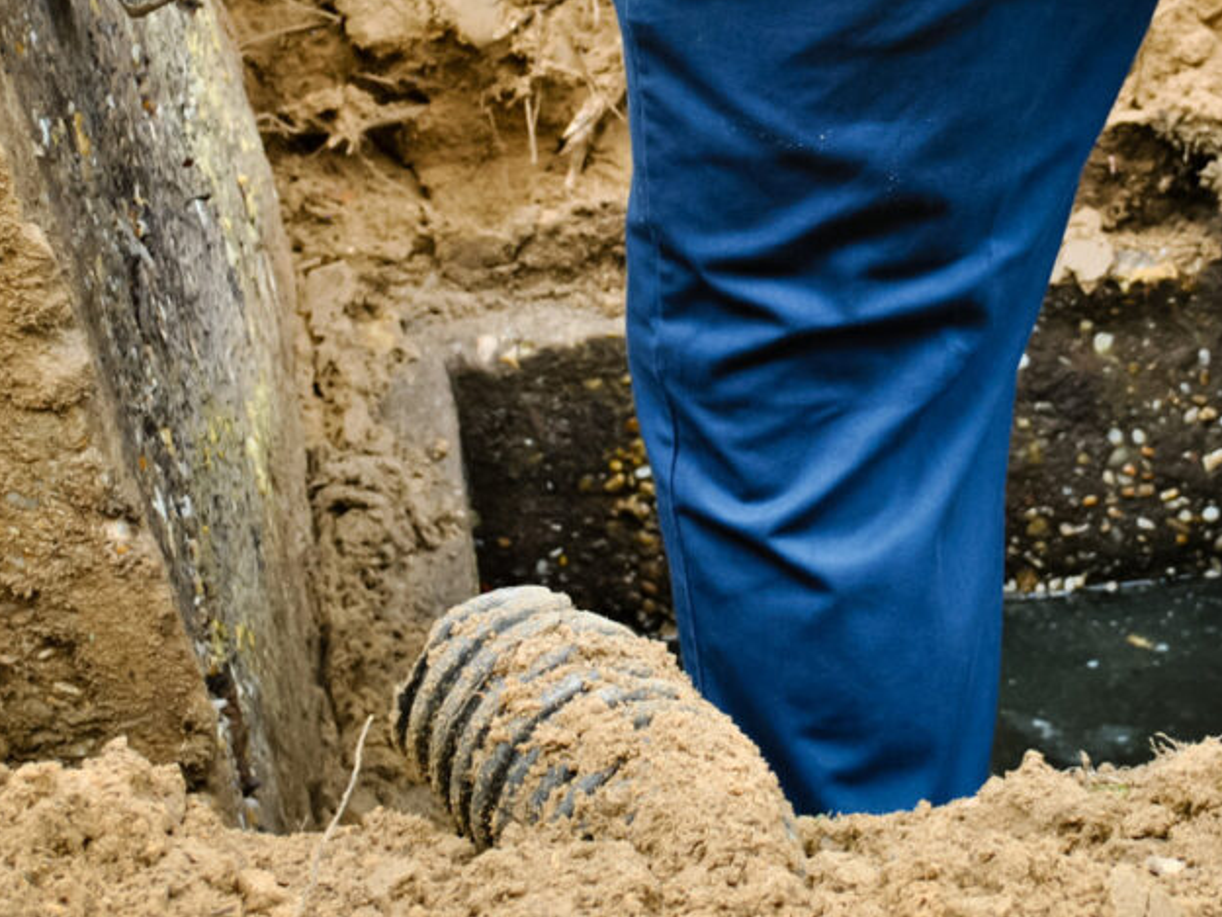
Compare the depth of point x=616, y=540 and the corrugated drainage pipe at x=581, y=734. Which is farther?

point x=616, y=540

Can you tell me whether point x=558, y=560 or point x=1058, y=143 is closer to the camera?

point x=1058, y=143

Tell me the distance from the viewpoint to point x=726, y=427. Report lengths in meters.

1.45 metres

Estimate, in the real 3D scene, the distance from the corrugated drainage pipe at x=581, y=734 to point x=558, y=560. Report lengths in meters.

1.03 metres

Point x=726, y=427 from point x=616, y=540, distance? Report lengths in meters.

0.96 metres

